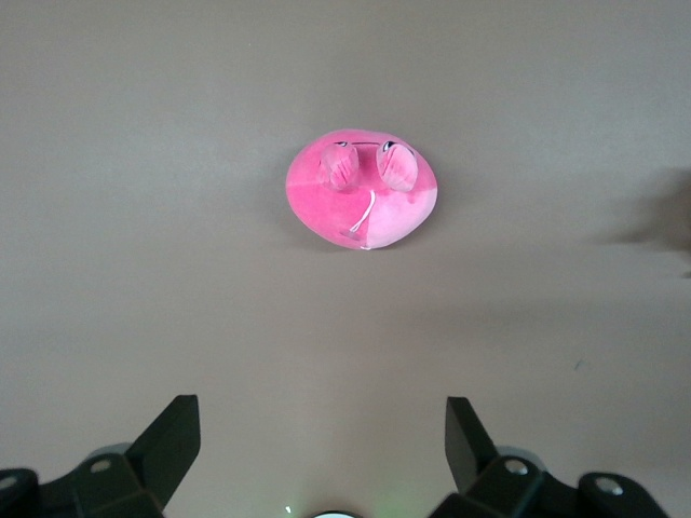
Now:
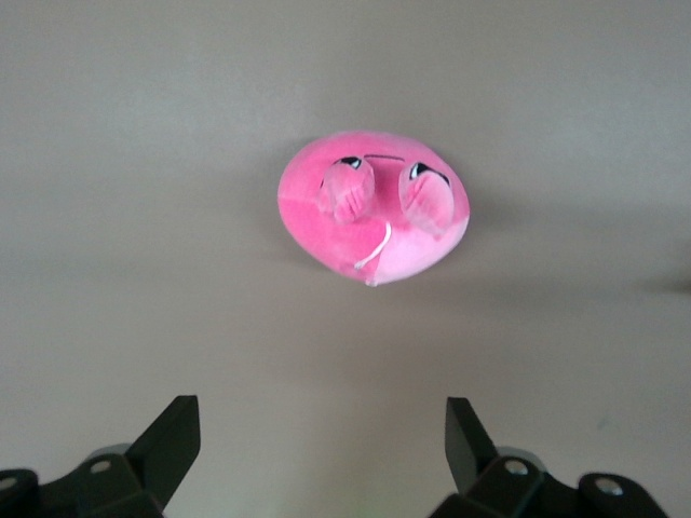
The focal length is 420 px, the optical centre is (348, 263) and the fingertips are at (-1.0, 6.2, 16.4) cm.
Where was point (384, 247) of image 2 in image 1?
[371, 210]
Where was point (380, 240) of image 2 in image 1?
[367, 204]
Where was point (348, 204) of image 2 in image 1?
[340, 171]
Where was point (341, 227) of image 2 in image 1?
[337, 196]
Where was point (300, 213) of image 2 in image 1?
[304, 195]
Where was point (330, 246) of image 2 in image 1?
[330, 217]
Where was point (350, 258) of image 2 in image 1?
[346, 224]
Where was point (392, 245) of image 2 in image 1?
[377, 208]
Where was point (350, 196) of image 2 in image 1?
[341, 165]
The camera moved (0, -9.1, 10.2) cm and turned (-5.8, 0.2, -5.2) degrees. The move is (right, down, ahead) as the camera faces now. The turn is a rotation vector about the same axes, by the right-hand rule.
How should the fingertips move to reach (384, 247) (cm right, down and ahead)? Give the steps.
Same point in image 1: (371, 210)
Lens distortion: small
Corrected for the turn = (371, 210) rotated by (5.8, -0.2, 5.2) degrees = (377, 168)
Shift in y = 168 - 247 = -79 px
Pixels from centre = 168 - 263 = -95 px
Depth = (focal length · move down - pixels from centre · move ahead) / shift = (420 · (-9.1) - (-95) · 10.2) / (-79) = (-3822 - (-969)) / (-79) = -2853 / (-79) = 36.1 cm
Right of the camera = (x - centre x) · depth / focal length = (384 - 348) · 36.1 / 420 = 3.1 cm
Down from the camera = (y - centre y) · depth / focal length = (247 - 263) · 36.1 / 420 = -1.4 cm
Offset = (right, down, depth) - fingertips = (3.1, -1.4, 36.1) - (-1.0, 6.2, 16.4) = (4.1, -7.6, 19.7) cm
Between the fingers? no
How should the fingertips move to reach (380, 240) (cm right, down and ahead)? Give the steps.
Same point in image 1: (367, 204)
Lens distortion: small
Corrected for the turn = (367, 204) rotated by (5.8, -0.2, 5.2) degrees = (373, 162)
Shift in y = 162 - 240 = -78 px
Pixels from centre = 162 - 263 = -101 px
Depth = (focal length · move down - pixels from centre · move ahead) / shift = (420 · (-9.1) - (-101) · 10.2) / (-78) = (-3822 - (-1030.2)) / (-78) = -2791.8 / (-78) = 35.8 cm
Right of the camera = (x - centre x) · depth / focal length = (380 - 348) · 35.8 / 420 = 2.7 cm
Down from the camera = (y - centre y) · depth / focal length = (240 - 263) · 35.8 / 420 = -2.0 cm
Offset = (right, down, depth) - fingertips = (2.7, -2.0, 35.8) - (-1.0, 6.2, 16.4) = (3.7, -8.2, 19.4) cm
Between the fingers? no
